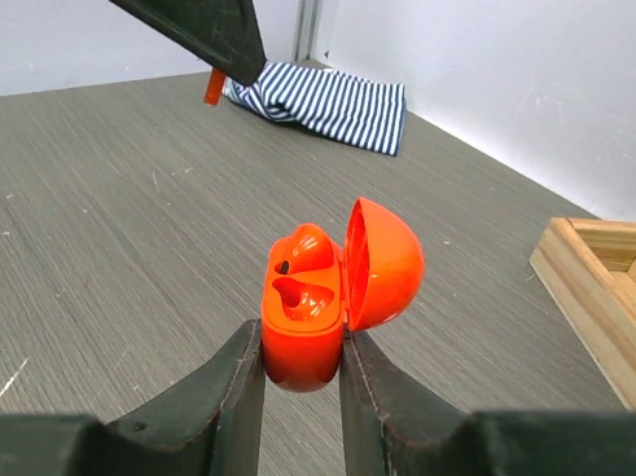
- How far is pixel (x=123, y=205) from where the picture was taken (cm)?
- 46.5 cm.
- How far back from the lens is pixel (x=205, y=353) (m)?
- 0.342 m.
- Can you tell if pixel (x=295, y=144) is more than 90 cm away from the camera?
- Nope.
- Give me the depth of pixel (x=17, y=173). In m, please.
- 0.479 m.
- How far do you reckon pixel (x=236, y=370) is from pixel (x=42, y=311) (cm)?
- 30.5 cm.
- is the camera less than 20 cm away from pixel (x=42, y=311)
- Nope.
